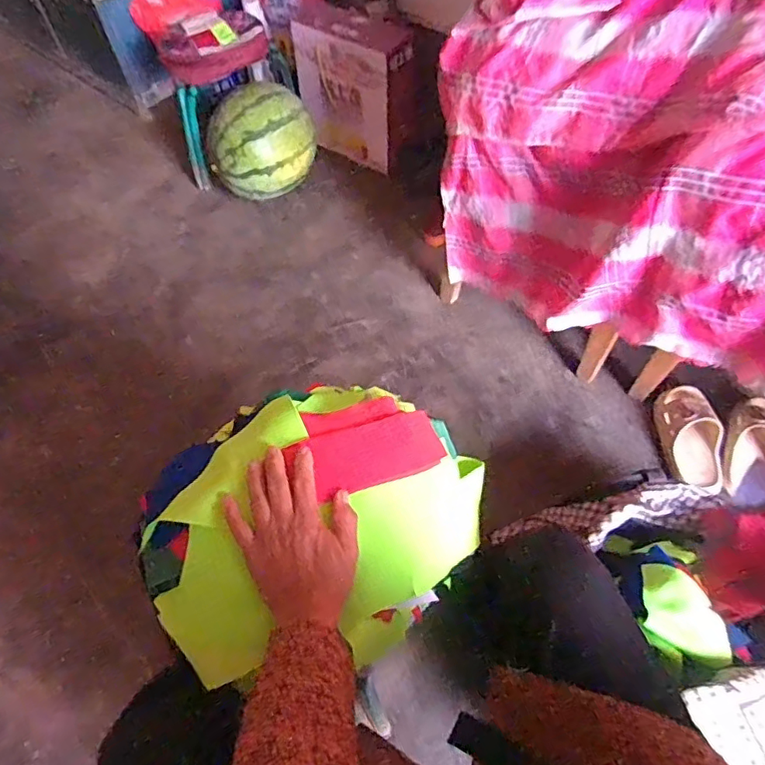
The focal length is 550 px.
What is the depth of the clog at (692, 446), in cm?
100.4
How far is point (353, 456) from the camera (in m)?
0.509
